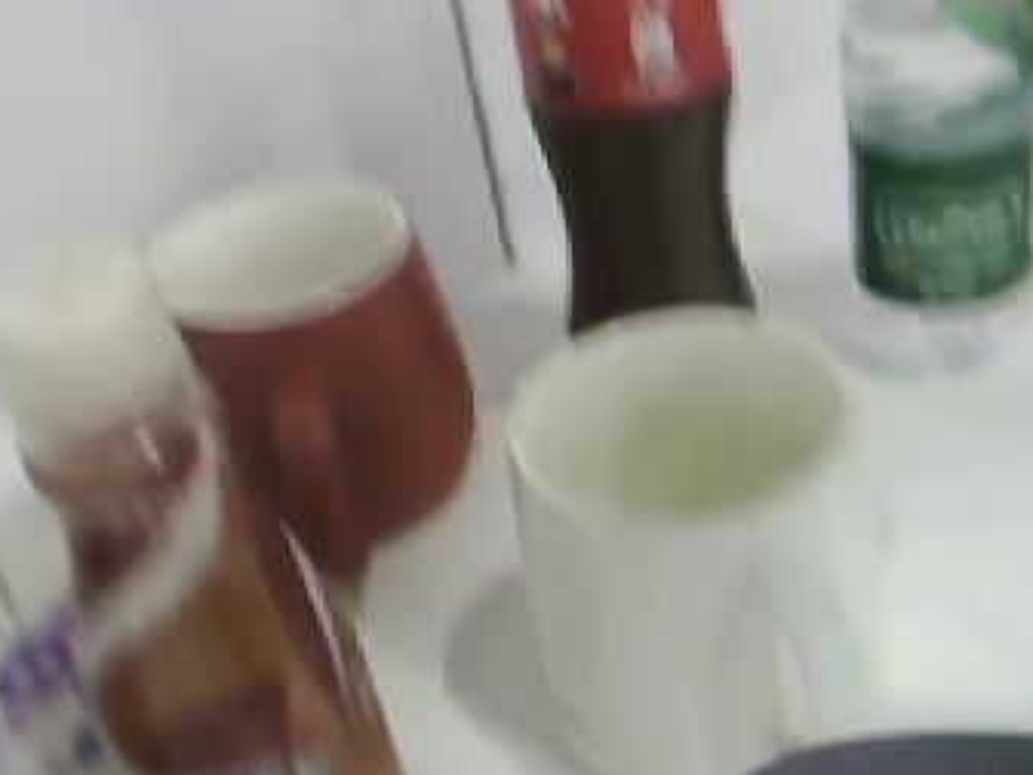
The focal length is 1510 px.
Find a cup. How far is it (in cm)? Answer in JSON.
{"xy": [355, 459], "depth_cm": 43.5}
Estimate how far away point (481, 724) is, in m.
0.400
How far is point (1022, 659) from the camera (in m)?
0.394
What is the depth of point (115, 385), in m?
0.267
